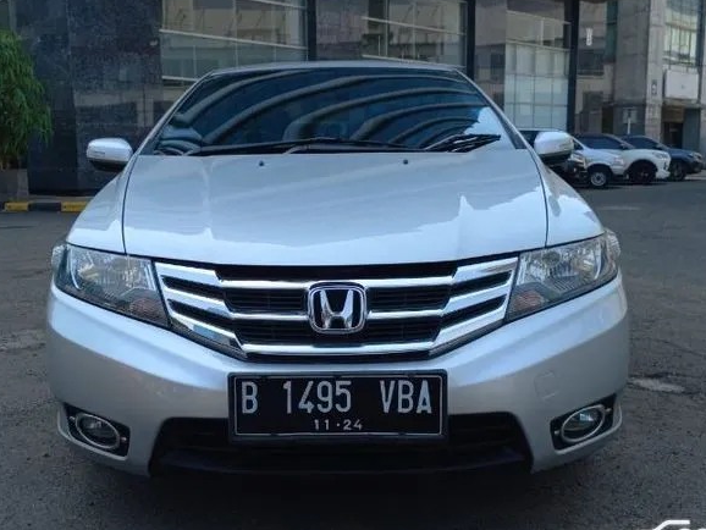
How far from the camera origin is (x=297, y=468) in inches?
83.8

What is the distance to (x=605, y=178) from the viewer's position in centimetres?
2097

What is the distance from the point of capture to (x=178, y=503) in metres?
2.66

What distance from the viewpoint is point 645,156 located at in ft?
73.4

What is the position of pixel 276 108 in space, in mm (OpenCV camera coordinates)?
(-373, -765, 3783)

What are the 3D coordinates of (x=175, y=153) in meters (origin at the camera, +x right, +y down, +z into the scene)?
(-0.80, -0.50, 3.48)

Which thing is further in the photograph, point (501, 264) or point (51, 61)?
point (51, 61)

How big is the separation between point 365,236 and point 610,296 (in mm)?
829

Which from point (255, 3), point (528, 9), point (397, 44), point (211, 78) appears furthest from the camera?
point (528, 9)

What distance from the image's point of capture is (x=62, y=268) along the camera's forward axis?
255 centimetres

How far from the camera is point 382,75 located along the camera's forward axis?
4.04m

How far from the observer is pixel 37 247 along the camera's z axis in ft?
29.9

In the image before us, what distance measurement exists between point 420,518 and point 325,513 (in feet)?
1.05

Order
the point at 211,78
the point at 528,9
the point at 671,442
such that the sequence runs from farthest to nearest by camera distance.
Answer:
the point at 528,9
the point at 211,78
the point at 671,442

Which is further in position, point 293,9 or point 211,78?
point 293,9

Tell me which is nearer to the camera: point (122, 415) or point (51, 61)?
point (122, 415)

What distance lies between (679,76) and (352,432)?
1590 inches

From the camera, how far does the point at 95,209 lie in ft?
9.18

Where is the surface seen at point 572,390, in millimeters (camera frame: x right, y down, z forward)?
(637, 364, 2252)

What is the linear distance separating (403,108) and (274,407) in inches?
82.6

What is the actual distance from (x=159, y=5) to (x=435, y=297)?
659 inches

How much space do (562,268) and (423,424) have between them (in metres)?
0.71

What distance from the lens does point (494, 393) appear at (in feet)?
6.94
